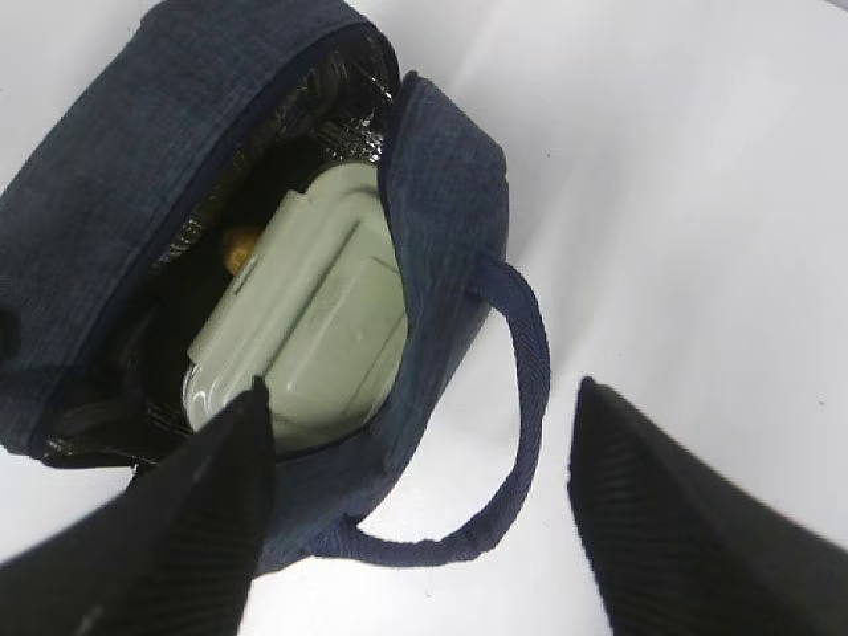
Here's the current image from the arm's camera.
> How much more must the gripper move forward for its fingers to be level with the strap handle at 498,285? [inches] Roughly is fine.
5 in
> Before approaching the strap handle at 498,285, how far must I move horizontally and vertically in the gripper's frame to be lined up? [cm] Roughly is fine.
Right 3 cm; down 3 cm
